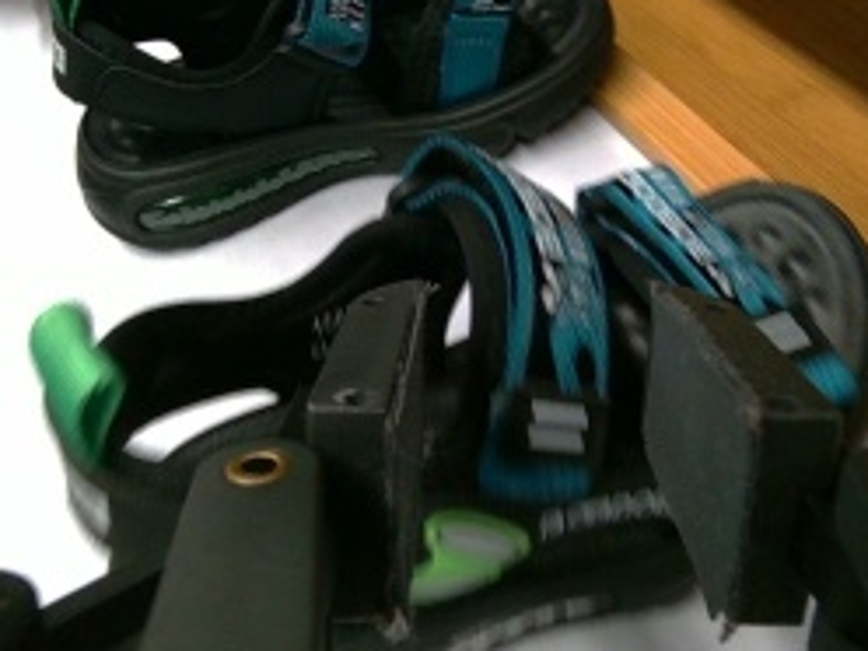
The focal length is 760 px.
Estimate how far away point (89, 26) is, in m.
0.206
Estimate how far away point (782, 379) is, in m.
0.076
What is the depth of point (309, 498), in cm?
6.4
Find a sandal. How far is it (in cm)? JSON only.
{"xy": [351, 54], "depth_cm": 21.5}
